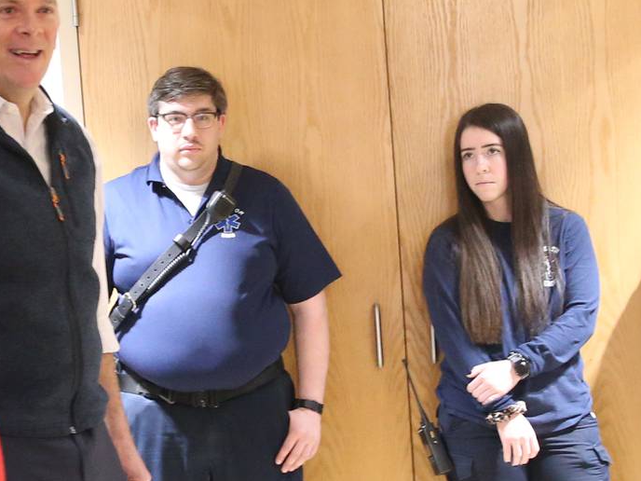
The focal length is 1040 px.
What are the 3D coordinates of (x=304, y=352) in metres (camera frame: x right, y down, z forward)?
(-0.05, 0.32, 2.98)

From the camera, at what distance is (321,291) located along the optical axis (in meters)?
2.96

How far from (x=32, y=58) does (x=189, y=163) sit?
90 centimetres

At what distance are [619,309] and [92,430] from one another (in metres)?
1.74

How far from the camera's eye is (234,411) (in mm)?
2822

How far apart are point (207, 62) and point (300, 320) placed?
82 cm

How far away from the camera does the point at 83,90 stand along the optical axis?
123 inches

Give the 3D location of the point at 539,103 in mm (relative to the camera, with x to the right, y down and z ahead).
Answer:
(648, -403, 3102)

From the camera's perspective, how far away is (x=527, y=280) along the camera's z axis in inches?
113

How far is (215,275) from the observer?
2792 mm

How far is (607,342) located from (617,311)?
96mm

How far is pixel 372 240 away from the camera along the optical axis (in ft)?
10.3

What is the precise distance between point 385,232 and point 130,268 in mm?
777

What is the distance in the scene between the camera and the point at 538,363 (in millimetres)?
2790

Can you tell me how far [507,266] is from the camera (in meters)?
2.92

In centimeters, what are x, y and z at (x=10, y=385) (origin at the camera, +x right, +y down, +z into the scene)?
(-56, 26, 186)

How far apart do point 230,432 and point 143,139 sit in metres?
0.93

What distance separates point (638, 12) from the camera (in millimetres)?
3087
